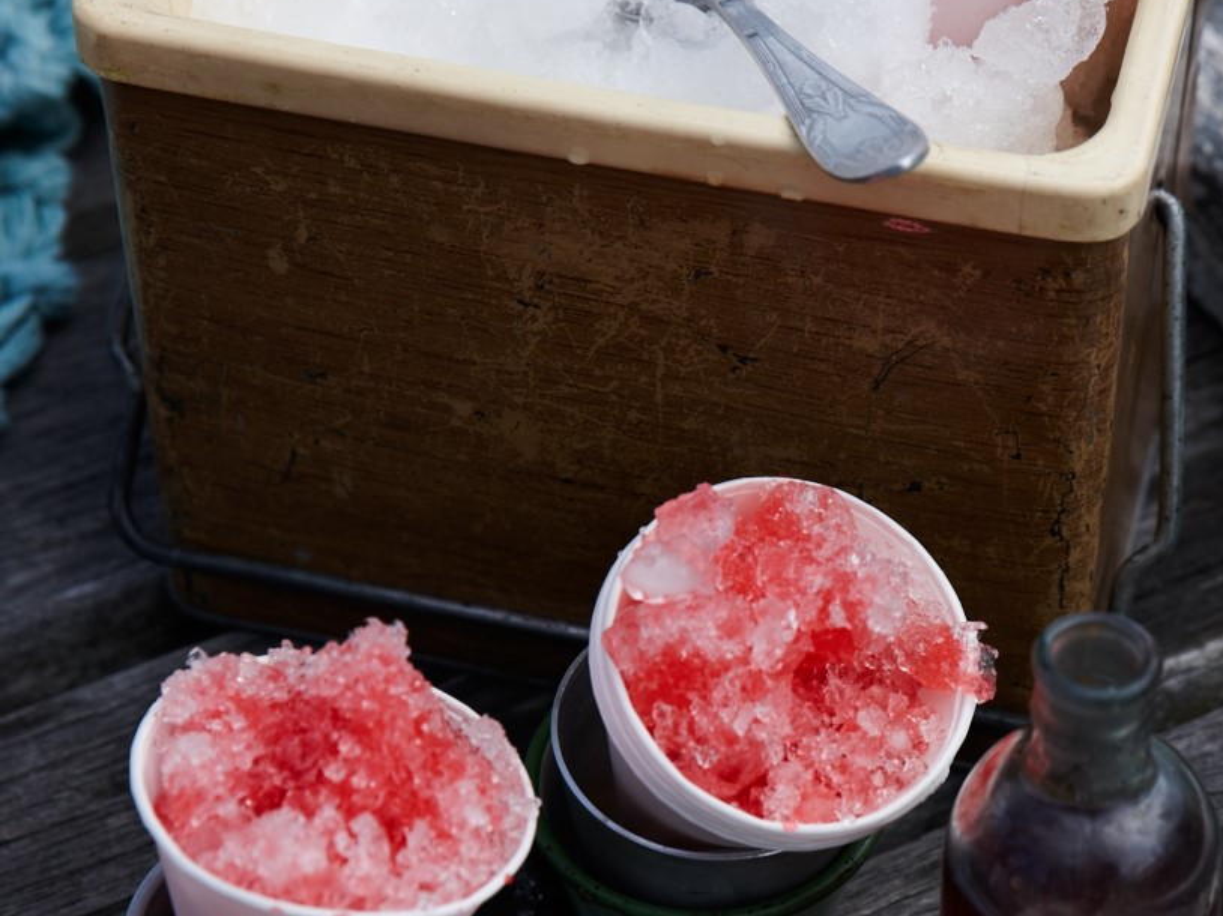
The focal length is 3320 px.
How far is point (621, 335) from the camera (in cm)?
94.2
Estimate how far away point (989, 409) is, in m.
0.927
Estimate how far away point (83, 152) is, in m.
1.267
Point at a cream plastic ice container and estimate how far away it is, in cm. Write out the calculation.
Position in the image: (597, 235)
Opposite edges: (83, 50), (1154, 412)
Apparent span = √((1154 − 83)² + (412 − 50)²) = 1131 px
Actual span ≈ 32.2 cm
Depth = focal length × actual span / apparent span = 3320 × 32.2 / 1131 = 94.5 cm
